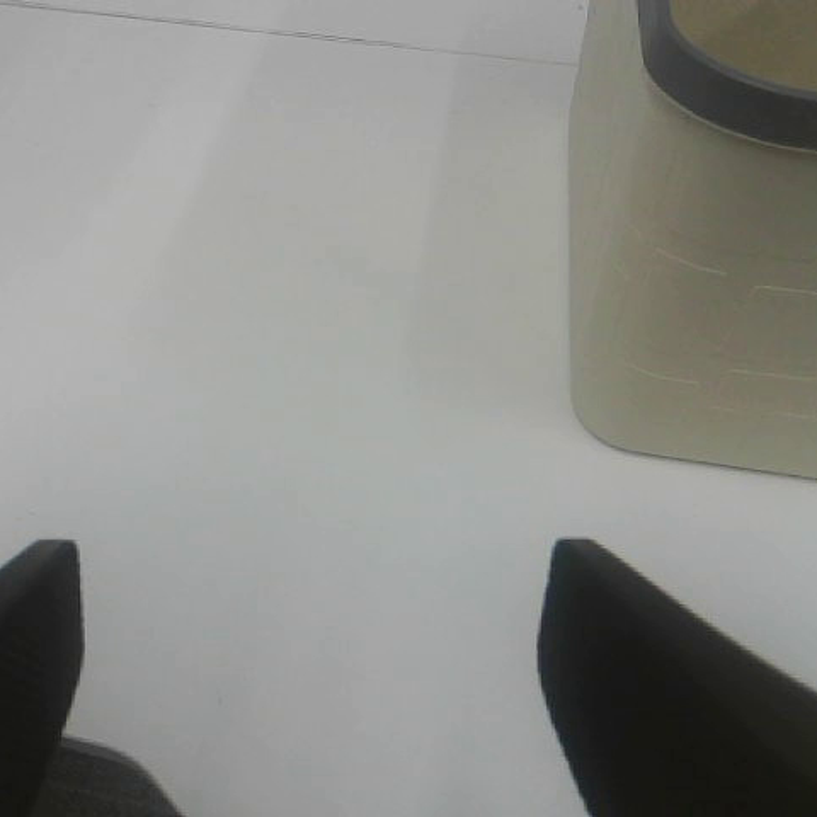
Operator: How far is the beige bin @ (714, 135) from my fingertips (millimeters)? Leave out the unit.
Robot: 234
